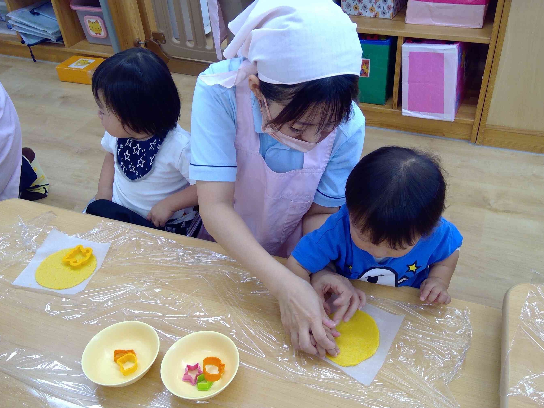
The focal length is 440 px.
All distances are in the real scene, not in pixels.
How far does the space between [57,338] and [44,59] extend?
2.98m

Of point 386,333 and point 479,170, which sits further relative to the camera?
point 479,170

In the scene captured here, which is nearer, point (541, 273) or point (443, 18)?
point (541, 273)

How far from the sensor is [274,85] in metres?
0.68

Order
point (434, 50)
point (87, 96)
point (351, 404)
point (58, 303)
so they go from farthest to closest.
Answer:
point (87, 96) → point (434, 50) → point (58, 303) → point (351, 404)

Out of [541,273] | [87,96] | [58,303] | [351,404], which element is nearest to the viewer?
[351,404]

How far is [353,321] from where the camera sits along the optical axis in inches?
28.3

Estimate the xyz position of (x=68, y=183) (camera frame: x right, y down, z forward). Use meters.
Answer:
(-0.93, -0.09, 2.04)

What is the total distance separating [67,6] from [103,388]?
2.92 m

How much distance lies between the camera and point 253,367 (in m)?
0.65

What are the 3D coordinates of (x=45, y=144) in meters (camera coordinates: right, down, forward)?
(-1.18, -0.31, 2.30)

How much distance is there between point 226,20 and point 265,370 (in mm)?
1618

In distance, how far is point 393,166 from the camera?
2.14ft

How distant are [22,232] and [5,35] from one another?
9.70 feet

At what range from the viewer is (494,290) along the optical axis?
57.8 inches

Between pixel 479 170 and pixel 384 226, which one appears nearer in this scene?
pixel 384 226

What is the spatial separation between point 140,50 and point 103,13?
181 cm

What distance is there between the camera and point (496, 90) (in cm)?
189

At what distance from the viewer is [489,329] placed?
0.68 meters

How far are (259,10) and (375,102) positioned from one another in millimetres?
1653

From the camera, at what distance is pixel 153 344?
68cm

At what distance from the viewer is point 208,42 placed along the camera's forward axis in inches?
111

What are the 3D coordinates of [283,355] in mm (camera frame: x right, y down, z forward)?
(17, 228, 668)
